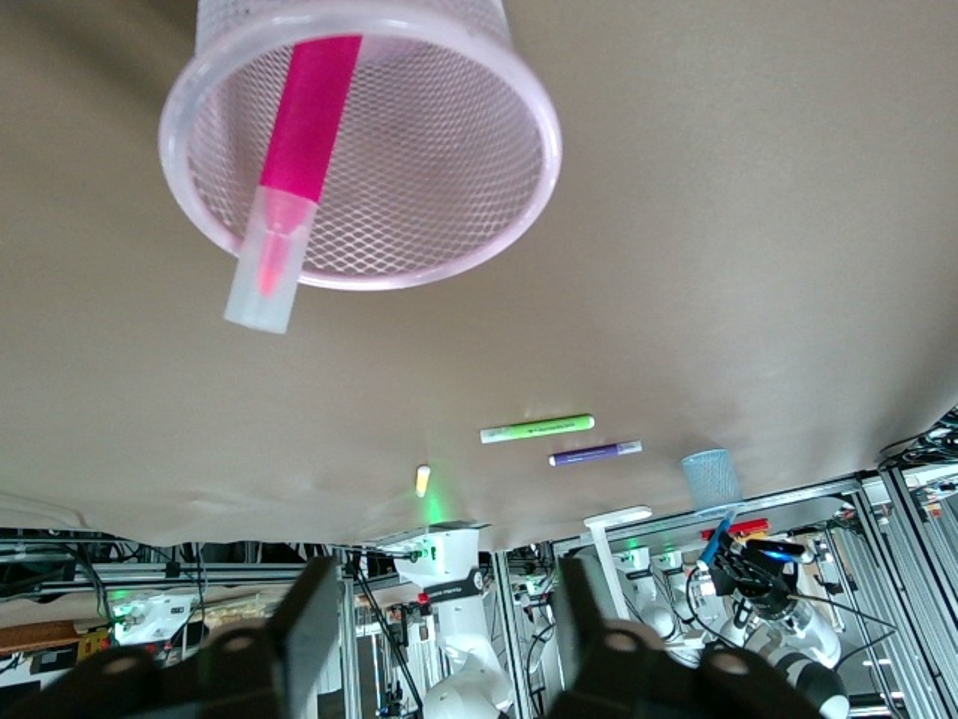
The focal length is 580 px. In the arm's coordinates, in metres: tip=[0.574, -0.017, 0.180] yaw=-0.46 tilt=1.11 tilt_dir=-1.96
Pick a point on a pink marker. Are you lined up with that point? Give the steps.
Pink marker: at (324, 63)
Where the gripper would land if it went straight down: (379, 106)
Gap right in the image ≈ -0.009 m
Gap up in the image ≈ 0.063 m
Image right, in the arm's axes = (cos(yaw), sin(yaw)) = (cos(-0.46), sin(-0.46)) = (0.896, -0.444)
Image up, in the arm's axes = (-sin(yaw), cos(yaw)) = (0.444, 0.896)
Move = gap right × image right + gap up × image up = -0.009 × (0.896, -0.444) + 0.063 × (0.444, 0.896) = (0.020, 0.060) m
Target = tip + move = (0.574, -0.017) + (0.020, 0.060) = (0.594, 0.043) m
Distance to move = √(0.020² + 0.060²) = 0.063 m
Lined up (within 0.02 m)? 0.063 ≥ 0.02, so no
